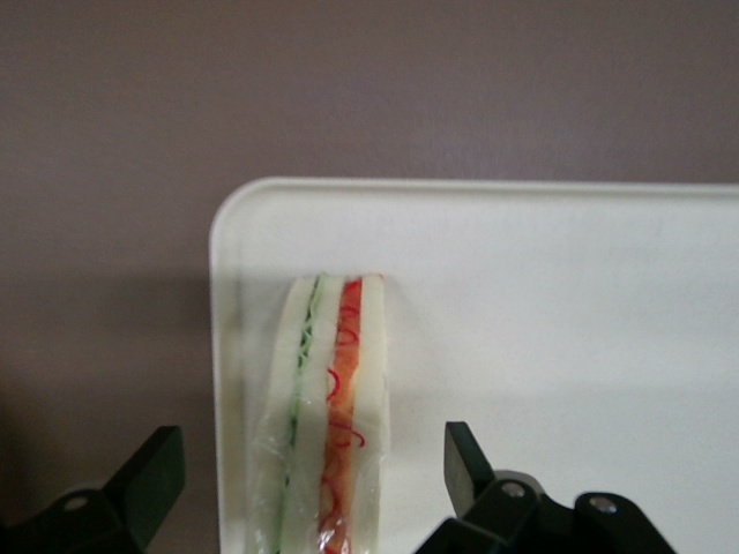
bread position in the image: (312, 468)
the sandwich z-depth (centimeters): 17.3
tray pixel: (555, 322)
pixel (587, 485) distance to camera (centimeters): 25.4
camera depth of pixel (131, 259) (centimeters): 24.1
